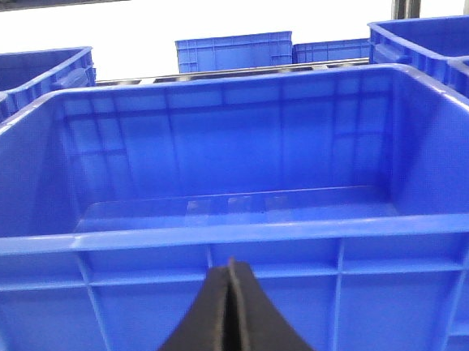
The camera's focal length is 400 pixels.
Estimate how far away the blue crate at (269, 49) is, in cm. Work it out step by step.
Physical size ≈ 39.5 cm
Edge pixels: (178, 57), (291, 47)
Size in the image = √((291 − 178)² + (57 − 47)²) = 113 px
Distance from the camera = focal length × physical size / size in the image = 400 × 39.5 / 113 = 139.8 cm
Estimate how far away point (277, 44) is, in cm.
138.2
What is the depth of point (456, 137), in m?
0.34
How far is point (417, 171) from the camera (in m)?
0.41
